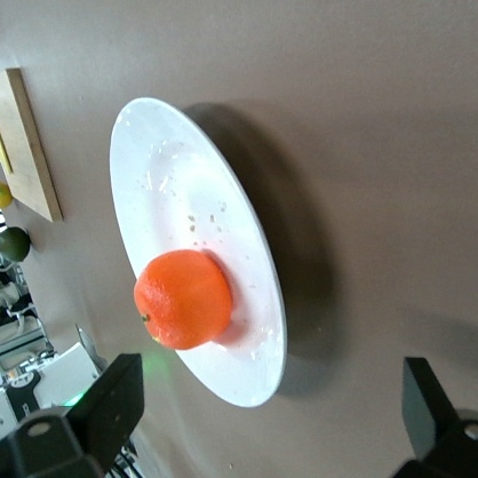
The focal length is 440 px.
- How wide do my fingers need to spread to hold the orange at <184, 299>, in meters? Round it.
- 0.06 meters
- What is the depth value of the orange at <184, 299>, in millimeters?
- 300 millimeters
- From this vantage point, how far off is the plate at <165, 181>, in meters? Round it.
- 0.35 meters
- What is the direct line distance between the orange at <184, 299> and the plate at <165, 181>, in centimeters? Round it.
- 10 centimeters
